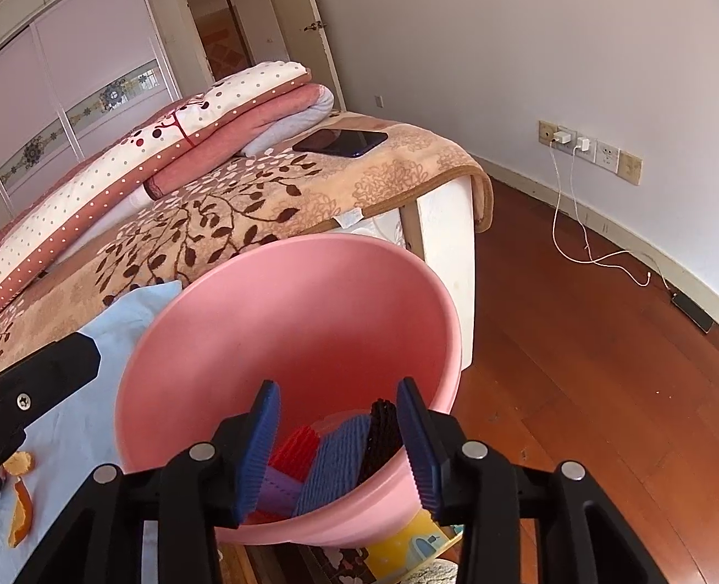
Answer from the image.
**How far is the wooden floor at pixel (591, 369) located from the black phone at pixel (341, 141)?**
Estimated: 0.699 m.

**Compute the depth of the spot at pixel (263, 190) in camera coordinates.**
Roughly 0.417 m from the viewpoint.

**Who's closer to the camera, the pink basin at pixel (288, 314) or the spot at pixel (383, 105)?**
That would be the pink basin at pixel (288, 314).

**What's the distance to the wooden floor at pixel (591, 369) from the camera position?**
0.625 m or so.

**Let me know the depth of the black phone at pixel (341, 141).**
Approximately 0.469 m.

